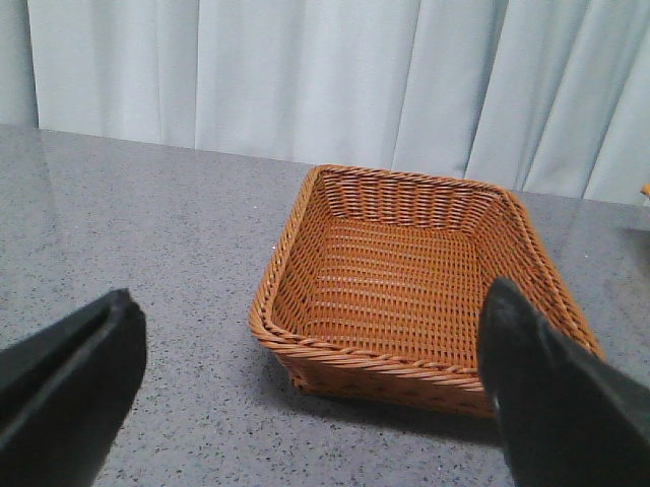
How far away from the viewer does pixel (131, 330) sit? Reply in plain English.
About 91mm.
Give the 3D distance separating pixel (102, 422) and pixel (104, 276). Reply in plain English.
Looks like 424mm.
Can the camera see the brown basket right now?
yep
